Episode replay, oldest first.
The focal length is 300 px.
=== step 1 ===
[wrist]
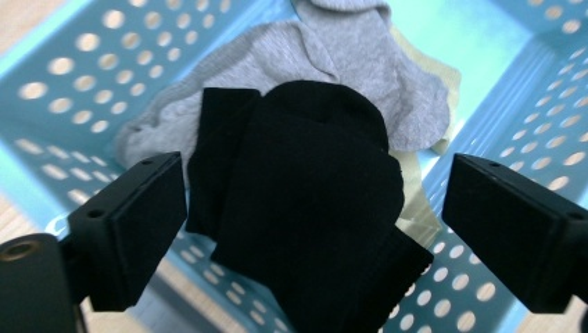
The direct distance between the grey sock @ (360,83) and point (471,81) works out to 88 millimeters.
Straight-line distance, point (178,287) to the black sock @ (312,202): 69 millimeters.
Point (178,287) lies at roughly 119 millimeters from the camera.
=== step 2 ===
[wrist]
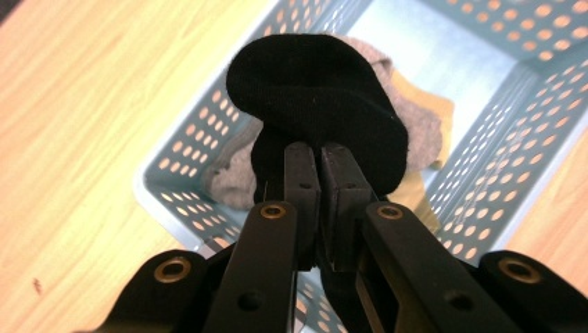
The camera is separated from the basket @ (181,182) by 247 millimeters.
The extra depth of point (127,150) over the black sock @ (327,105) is 165 millimeters.
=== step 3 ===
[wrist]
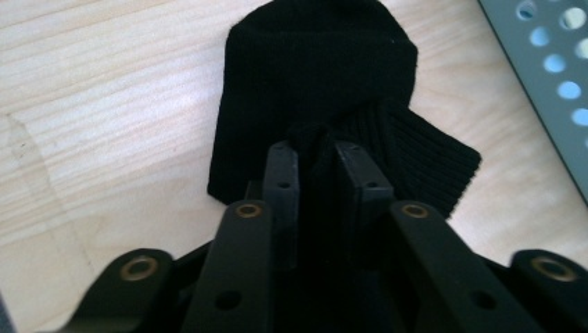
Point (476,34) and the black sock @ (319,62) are 109 millimeters apart.
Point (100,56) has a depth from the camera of 143 millimeters.
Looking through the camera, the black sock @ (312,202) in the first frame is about 146 millimeters away.
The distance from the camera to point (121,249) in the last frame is 136 millimeters.
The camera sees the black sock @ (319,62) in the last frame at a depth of 126 millimeters.
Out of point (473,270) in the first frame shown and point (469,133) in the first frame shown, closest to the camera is point (473,270) in the first frame shown.
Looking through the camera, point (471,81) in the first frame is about 217 millimeters away.
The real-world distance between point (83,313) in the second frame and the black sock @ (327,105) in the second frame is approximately 300 millimeters.
